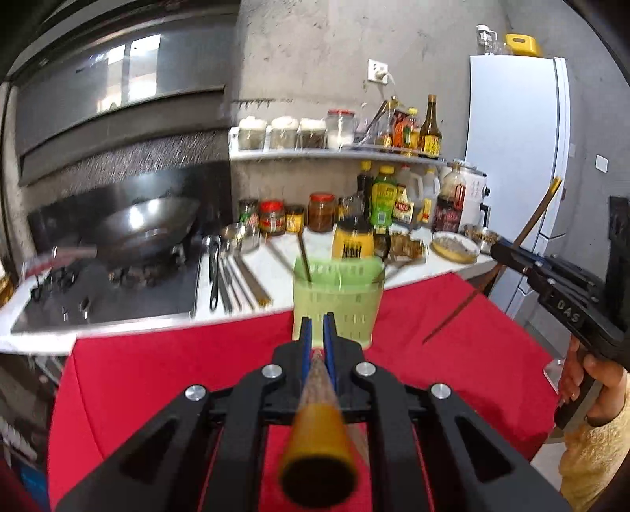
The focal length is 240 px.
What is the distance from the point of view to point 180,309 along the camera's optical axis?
1.487ft

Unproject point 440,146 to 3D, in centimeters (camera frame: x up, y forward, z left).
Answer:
(45.9, 76.4, -48.4)

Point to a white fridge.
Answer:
(516, 158)

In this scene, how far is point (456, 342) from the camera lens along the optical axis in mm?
403

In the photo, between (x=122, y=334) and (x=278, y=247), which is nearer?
(x=122, y=334)

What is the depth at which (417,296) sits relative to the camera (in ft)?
1.755

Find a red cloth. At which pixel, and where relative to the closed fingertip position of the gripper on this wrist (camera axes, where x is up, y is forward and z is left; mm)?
(158, 374), offset (-146, 181, 258)

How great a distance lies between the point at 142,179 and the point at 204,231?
0.292 m

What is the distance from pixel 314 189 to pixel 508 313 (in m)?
1.045

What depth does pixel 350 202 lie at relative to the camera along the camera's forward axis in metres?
0.838

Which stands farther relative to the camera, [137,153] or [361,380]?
[137,153]

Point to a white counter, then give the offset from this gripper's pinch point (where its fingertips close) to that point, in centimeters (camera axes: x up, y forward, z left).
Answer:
[276,256], offset (6.0, 54.8, 10.7)

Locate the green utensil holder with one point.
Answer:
(337, 305)

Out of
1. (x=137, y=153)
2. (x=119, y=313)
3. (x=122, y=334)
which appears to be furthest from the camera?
(x=137, y=153)

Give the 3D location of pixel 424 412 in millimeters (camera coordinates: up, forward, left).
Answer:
(-47, 62, -35)

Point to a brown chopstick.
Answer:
(318, 429)

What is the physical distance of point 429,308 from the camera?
492mm

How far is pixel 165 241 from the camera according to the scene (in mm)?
464

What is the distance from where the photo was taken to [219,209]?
0.752 meters

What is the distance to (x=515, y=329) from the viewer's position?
1.353 ft

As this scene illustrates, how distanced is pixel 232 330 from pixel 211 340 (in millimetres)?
45

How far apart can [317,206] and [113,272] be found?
663mm
